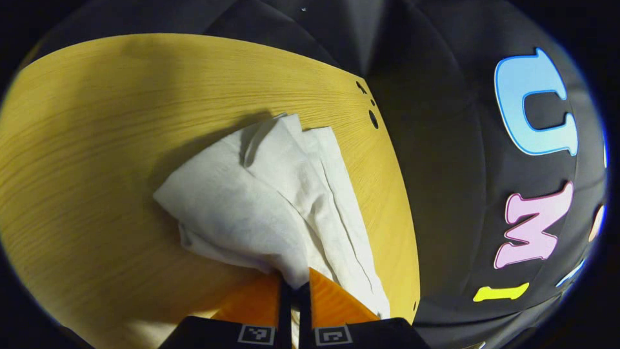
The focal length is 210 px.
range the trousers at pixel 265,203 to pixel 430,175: 59.7 centimeters
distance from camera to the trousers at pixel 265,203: 11.9 centimeters
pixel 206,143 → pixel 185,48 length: 8.0 centimeters
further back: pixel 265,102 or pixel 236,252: Pixel 265,102
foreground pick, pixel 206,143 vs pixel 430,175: Pixel 206,143
